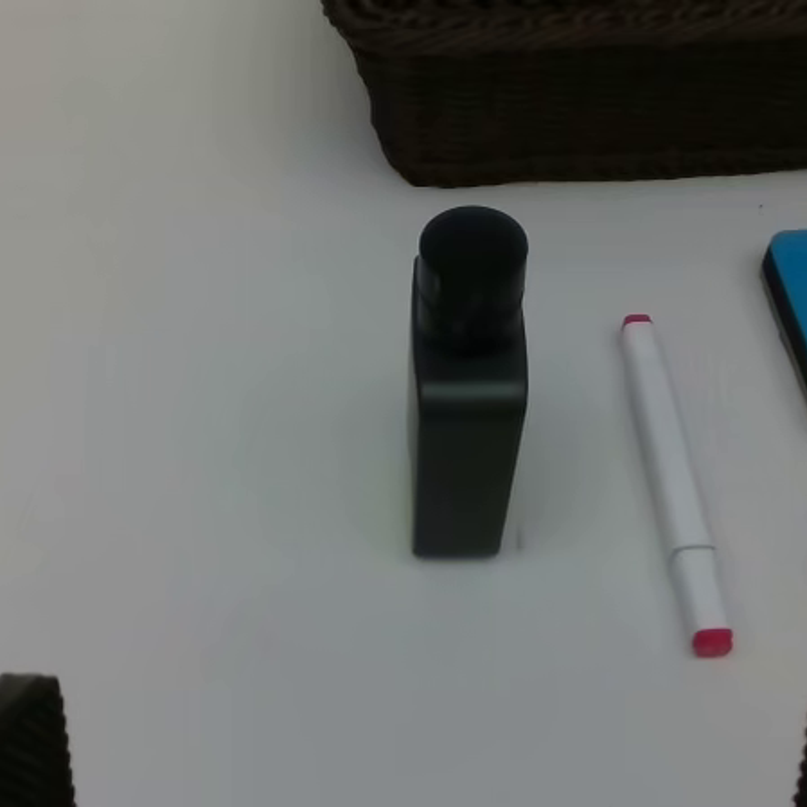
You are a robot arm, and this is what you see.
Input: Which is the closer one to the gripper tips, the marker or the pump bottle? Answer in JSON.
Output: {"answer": "pump bottle"}
